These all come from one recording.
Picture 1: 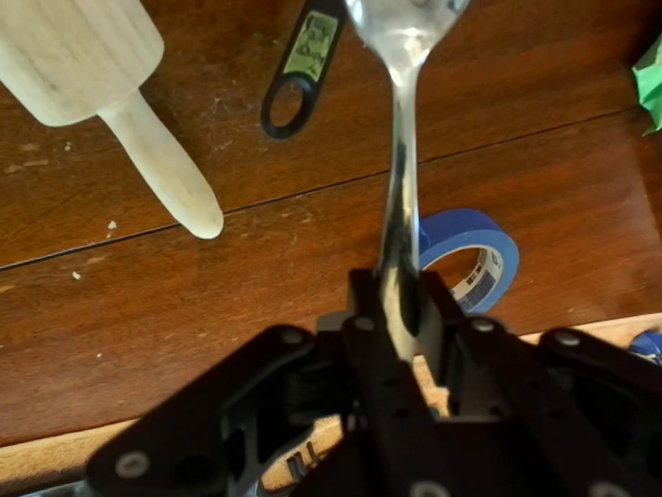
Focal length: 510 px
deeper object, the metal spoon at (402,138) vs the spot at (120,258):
the spot at (120,258)
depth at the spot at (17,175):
236 millimeters
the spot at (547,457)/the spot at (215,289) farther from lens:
the spot at (215,289)
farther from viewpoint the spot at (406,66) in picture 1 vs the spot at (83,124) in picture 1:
the spot at (83,124) in picture 1
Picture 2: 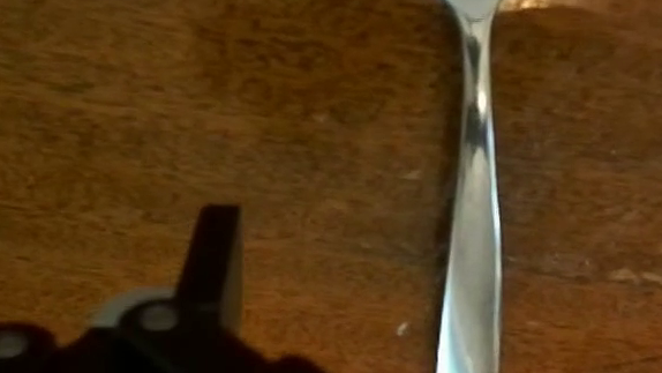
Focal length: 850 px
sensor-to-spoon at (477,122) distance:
213 millimeters
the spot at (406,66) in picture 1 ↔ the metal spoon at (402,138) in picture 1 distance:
21 millimeters
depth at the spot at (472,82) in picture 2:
209 millimeters
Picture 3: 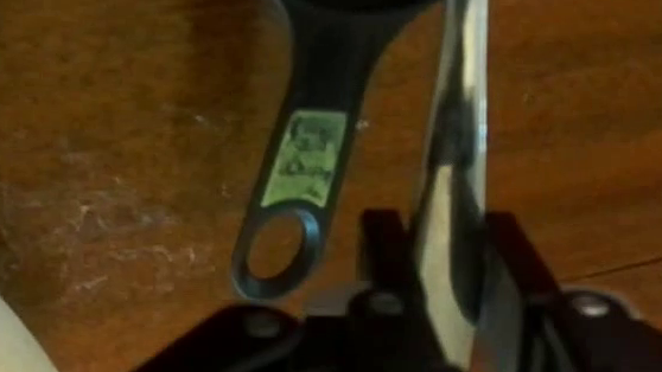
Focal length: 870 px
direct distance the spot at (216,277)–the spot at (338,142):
83 millimeters
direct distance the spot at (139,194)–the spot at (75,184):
18 millimeters
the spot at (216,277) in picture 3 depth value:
262 millimeters
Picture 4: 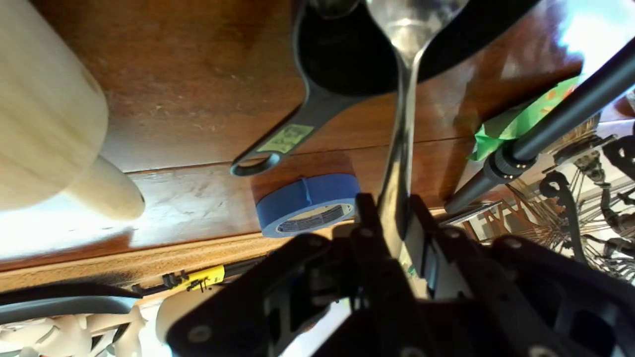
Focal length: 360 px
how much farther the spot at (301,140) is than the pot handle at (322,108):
20 millimeters
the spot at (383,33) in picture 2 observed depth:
206 millimeters
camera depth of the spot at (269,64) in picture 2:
208 millimeters
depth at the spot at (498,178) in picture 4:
362 millimeters
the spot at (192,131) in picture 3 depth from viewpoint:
231 millimeters
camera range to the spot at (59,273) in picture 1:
278 millimeters
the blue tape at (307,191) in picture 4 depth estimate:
320 millimeters
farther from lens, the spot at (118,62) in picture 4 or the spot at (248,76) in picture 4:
the spot at (248,76) in picture 4
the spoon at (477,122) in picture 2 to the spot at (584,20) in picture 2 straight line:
36 millimeters
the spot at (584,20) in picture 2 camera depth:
205 millimeters
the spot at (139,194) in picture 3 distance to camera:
236 millimeters
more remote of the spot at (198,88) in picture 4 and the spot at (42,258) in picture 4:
the spot at (42,258) in picture 4
